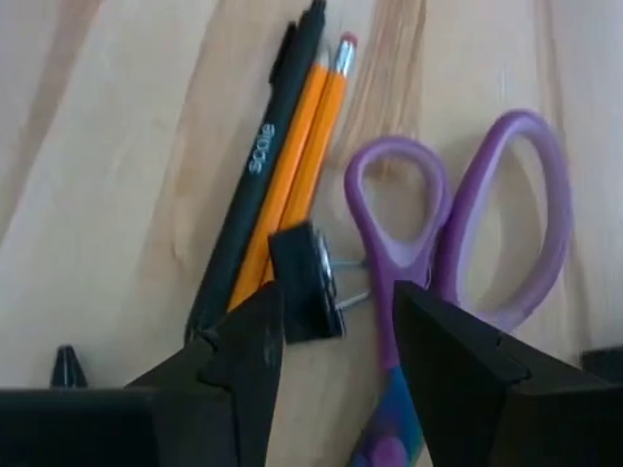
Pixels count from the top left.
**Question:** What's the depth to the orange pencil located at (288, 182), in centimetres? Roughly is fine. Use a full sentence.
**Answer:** From where the picture was taken, the orange pencil located at (288, 182) is about 14cm away.

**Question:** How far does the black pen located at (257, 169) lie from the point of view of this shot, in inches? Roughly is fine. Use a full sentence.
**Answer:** The range from the camera to the black pen located at (257, 169) is 5in.

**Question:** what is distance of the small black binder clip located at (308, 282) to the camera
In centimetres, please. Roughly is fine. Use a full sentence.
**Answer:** Seen from the camera, the small black binder clip located at (308, 282) lies at a depth of 12cm.

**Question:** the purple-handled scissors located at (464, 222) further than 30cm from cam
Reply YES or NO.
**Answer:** NO

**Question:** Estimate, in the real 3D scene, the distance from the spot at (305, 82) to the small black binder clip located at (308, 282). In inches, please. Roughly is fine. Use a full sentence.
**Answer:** As the crow flies, the spot at (305, 82) to the small black binder clip located at (308, 282) is 3in.

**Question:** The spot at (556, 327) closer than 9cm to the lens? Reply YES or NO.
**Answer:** NO

